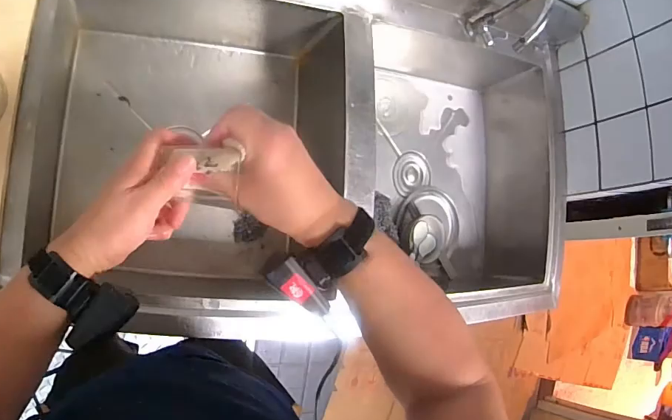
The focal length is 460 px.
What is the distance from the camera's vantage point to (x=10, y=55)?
497 millimetres

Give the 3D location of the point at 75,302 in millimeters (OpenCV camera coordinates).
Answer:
(-211, 87, 333)

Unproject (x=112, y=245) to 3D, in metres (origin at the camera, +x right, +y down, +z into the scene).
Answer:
(-0.179, 0.033, 0.338)

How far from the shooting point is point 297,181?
37.6 centimetres

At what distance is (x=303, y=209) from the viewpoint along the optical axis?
385 mm

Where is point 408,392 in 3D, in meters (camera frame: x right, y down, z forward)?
(0.078, 0.171, 0.403)

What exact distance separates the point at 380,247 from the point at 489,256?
33.24 inches

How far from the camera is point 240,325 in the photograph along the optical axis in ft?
4.943

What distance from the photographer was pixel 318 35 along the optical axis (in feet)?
2.826

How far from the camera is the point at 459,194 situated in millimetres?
1142

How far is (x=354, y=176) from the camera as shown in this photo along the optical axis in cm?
75.8

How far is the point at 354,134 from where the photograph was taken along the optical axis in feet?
2.495

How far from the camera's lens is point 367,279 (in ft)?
1.270
